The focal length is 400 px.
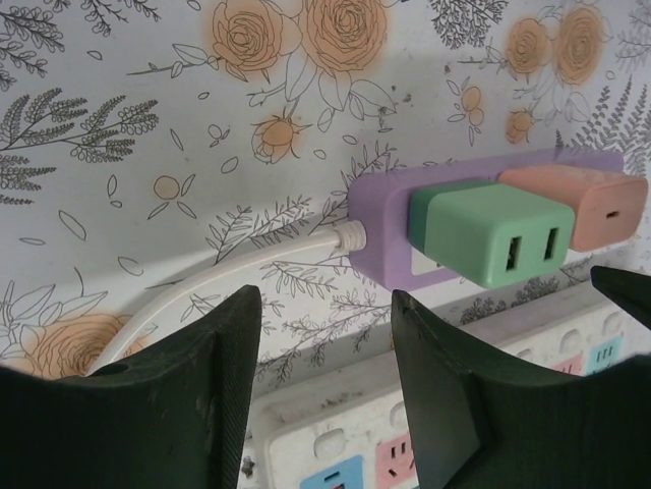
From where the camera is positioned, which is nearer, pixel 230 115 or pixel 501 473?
pixel 501 473

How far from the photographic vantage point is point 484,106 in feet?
0.675

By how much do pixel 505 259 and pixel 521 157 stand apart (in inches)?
4.13

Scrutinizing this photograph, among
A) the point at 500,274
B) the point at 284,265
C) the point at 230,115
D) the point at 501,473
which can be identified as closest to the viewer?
the point at 501,473

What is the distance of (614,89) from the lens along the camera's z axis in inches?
9.61

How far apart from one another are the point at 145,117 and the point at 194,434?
0.368ft

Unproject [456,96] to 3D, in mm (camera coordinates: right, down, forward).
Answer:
(67, -74, 196)

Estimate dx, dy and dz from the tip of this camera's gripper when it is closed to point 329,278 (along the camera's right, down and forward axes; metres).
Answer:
(0.002, -0.002, 0.047)

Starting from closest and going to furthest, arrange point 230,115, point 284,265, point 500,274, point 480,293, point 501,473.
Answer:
point 501,473 < point 500,274 < point 230,115 < point 284,265 < point 480,293

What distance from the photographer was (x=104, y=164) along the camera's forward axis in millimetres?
142

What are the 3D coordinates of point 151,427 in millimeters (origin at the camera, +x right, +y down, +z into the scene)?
(-26, 28, 60)

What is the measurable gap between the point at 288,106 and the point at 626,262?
29.8 centimetres

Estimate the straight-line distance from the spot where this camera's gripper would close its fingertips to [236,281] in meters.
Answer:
0.048

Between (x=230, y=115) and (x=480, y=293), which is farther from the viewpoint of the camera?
(x=480, y=293)

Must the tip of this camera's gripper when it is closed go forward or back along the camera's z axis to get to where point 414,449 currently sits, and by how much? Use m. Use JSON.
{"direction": "back", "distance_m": 0.039}

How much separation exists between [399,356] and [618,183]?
0.109 meters

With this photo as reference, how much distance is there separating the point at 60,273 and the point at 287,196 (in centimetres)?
9.2

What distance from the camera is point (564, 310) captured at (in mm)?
250

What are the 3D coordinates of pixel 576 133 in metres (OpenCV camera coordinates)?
(0.156, -0.068, 0.241)

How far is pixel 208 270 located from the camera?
0.169 m

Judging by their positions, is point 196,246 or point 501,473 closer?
point 501,473

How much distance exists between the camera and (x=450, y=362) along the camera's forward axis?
3.11 inches

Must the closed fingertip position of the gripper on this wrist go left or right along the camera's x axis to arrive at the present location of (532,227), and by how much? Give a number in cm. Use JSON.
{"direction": "right", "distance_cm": 6.9}

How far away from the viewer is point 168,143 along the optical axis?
0.148 metres

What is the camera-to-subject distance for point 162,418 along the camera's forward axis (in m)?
0.064

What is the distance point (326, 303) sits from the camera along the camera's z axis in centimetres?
20.0

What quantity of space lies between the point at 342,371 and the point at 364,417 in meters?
0.026
